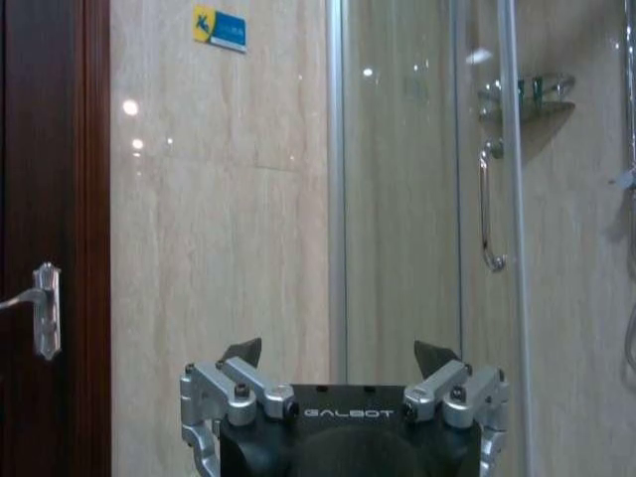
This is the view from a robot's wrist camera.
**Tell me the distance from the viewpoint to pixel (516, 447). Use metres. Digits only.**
0.490

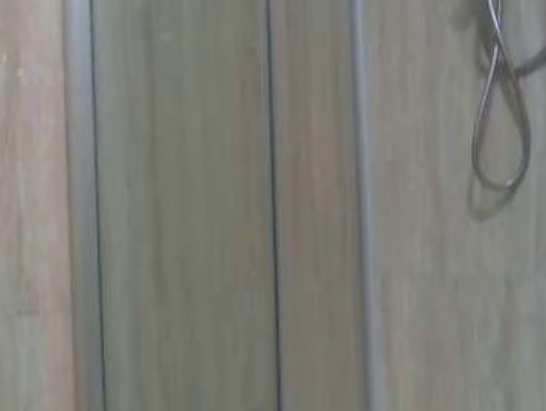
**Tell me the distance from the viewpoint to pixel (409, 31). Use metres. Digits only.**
1.337

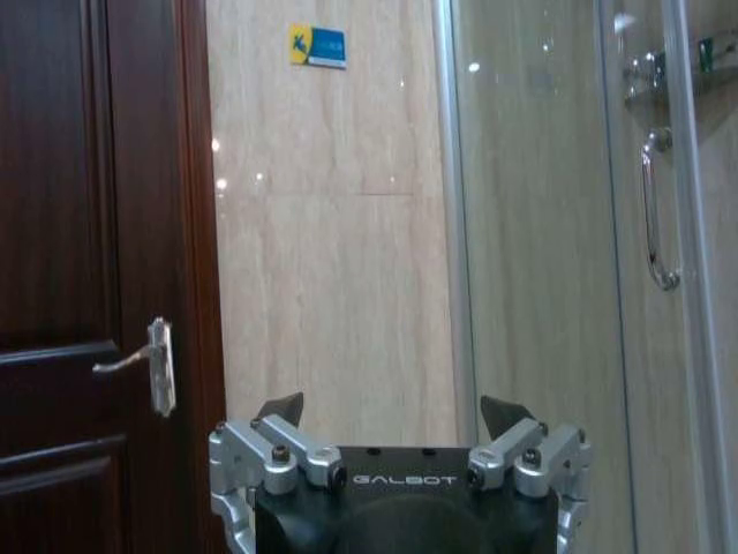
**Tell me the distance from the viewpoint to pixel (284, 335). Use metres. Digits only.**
0.735

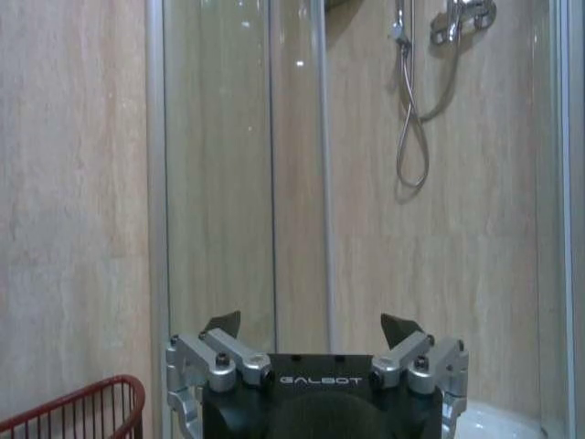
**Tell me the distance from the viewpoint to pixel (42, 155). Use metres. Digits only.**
0.575

